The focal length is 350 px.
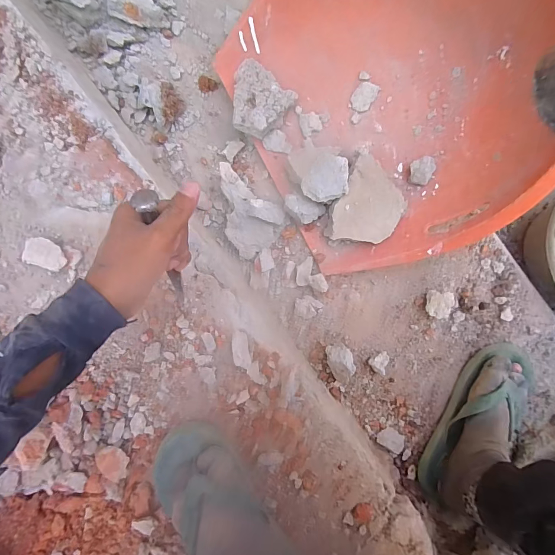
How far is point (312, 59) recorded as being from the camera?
0.54 m

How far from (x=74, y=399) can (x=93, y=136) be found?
34.6 cm

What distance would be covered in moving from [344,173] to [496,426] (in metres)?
0.42

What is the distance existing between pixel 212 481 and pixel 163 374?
0.14 metres

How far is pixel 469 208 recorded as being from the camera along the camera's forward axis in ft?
1.62

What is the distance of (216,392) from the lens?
43.9 cm

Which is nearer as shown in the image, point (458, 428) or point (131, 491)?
point (131, 491)

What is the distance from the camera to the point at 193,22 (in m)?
0.58

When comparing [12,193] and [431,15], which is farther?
[431,15]

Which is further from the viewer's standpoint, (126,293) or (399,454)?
(399,454)

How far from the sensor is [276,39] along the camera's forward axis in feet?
1.70

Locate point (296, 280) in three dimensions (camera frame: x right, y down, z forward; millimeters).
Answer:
(31, 5, 565)

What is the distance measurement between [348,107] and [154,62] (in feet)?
1.10

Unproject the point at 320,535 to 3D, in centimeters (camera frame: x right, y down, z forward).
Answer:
(5.4, 32.4, 43.9)

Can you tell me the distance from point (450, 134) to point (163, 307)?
503 mm

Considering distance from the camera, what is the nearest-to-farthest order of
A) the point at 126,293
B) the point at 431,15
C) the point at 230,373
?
the point at 126,293
the point at 230,373
the point at 431,15

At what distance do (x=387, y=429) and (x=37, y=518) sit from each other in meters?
0.50

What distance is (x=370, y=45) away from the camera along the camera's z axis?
525mm

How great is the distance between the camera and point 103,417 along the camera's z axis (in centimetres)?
44.3

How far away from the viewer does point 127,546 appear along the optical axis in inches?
17.84

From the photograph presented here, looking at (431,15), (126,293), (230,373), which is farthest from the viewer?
(431,15)

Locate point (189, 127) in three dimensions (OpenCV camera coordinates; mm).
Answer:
(-146, -248, 577)

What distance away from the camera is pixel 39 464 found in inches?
17.05
